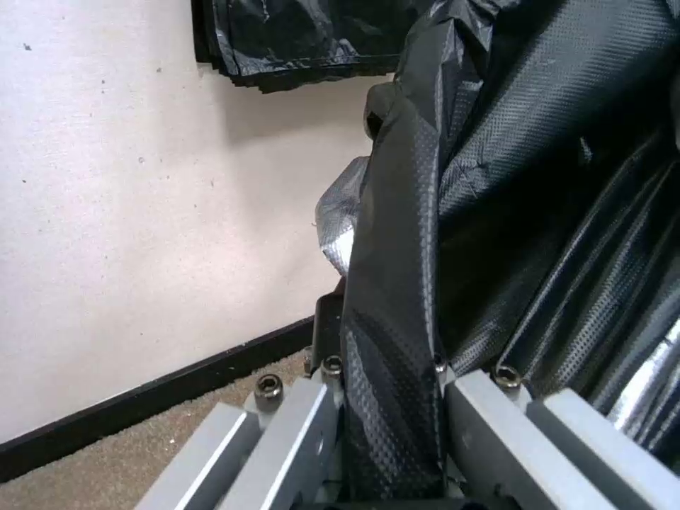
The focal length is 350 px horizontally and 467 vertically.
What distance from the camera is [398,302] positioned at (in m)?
0.10

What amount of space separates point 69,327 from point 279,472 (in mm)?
509

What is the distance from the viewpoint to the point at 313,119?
1.609 feet

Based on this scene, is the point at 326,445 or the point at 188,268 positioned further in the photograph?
the point at 188,268

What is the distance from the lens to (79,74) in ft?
1.13

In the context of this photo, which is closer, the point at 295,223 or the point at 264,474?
the point at 264,474

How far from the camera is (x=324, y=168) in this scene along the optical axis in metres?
0.53

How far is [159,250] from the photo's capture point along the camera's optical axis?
46.2 cm

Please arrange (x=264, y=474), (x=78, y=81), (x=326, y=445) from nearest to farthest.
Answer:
(x=264, y=474) < (x=326, y=445) < (x=78, y=81)

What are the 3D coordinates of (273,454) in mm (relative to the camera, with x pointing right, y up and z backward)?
(-14, -32, -75)

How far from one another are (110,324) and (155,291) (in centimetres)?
6.7

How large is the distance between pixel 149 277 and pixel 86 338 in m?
0.10

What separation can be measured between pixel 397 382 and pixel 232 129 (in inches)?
15.91

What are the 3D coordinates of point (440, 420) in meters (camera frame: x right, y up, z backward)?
(0.029, -0.034, -0.097)

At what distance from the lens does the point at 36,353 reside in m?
0.44

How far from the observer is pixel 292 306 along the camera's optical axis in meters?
0.63

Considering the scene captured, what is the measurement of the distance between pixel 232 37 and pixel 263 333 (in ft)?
1.32

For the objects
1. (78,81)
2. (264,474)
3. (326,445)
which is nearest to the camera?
(264,474)

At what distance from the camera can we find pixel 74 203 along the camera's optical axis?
390 millimetres

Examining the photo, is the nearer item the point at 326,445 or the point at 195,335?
the point at 326,445

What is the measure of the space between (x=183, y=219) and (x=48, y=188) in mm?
142

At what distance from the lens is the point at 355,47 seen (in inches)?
15.02

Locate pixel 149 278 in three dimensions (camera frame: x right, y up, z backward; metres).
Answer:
(-0.260, -0.020, -0.472)
